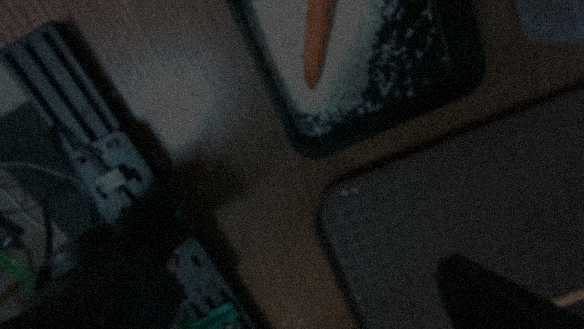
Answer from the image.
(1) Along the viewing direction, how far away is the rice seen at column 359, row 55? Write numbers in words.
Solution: three hundred one millimetres
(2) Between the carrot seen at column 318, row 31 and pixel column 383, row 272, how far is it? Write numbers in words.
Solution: two hundred eighty-nine millimetres
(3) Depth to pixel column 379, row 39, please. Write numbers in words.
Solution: two hundred ninety-eight millimetres
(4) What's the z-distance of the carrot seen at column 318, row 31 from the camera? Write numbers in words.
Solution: two hundred seventy-four millimetres
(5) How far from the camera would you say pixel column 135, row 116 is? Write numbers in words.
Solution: three hundred eleven millimetres
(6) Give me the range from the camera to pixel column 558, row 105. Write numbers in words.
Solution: three hundred thirty-two millimetres
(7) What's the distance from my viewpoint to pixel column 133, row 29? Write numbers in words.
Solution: two hundred eighty-five millimetres
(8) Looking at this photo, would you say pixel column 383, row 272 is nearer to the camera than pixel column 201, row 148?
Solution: no
